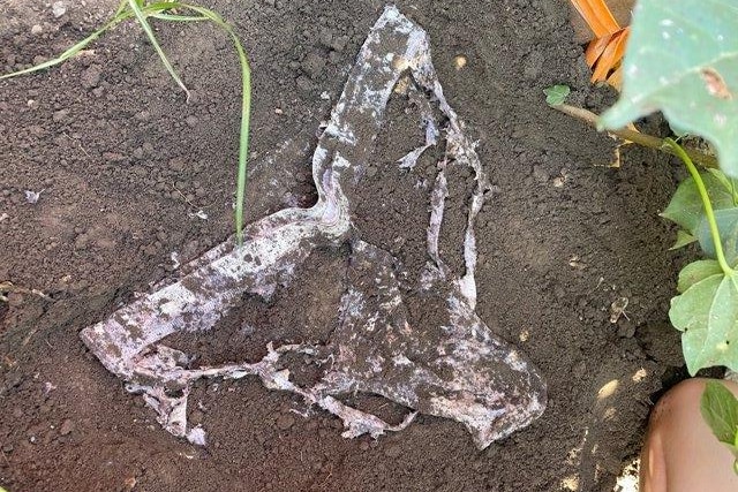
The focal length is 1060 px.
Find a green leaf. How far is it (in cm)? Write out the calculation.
Location: (693, 204)
Opposite edges: (664, 218), (723, 186)
Apparent size = sqrt((723 - 664)^2 + (218 - 186)^2) = 67 px
Real size: about 4.6 cm
Distance from the camera = focal length * real size / apparent size = 1060 * 4.6 / 67 = 72.8 cm
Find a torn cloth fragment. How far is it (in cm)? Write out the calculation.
Location: (368, 297)
Opposite edges: (160, 415), (486, 183)
Apparent size = sqrt((486 - 160)^2 + (415 - 183)^2) = 400 px
Real size: about 29.6 cm
Distance from the camera = focal length * real size / apparent size = 1060 * 29.6 / 400 = 78.4 cm
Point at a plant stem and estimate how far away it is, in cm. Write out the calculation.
Location: (638, 136)
Opposite edges: (551, 106), (716, 165)
Apparent size = sqrt((716 - 551)^2 + (165 - 106)^2) = 175 px
Real size: about 12.8 cm
Distance from the camera = focal length * real size / apparent size = 1060 * 12.8 / 175 = 77.5 cm
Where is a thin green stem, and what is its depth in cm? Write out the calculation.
Location: (705, 204)
Opposite edges: (670, 138), (731, 273)
Apparent size = sqrt((731 - 670)^2 + (273 - 138)^2) = 148 px
Real size: about 10.0 cm
Distance from the camera = focal length * real size / apparent size = 1060 * 10.0 / 148 = 71.6 cm
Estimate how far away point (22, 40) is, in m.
0.741
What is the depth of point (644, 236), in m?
0.817
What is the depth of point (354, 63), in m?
0.789
